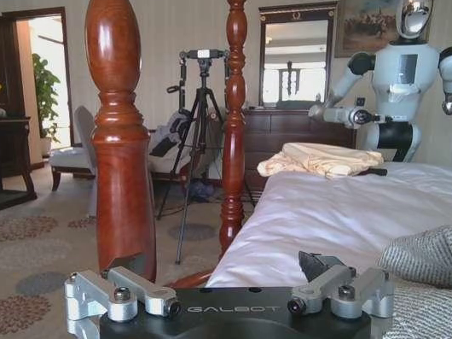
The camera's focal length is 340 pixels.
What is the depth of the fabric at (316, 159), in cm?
140.2
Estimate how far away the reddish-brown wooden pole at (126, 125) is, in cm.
49.9
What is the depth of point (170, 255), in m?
2.041
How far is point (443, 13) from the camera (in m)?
3.020
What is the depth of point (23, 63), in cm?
447.7
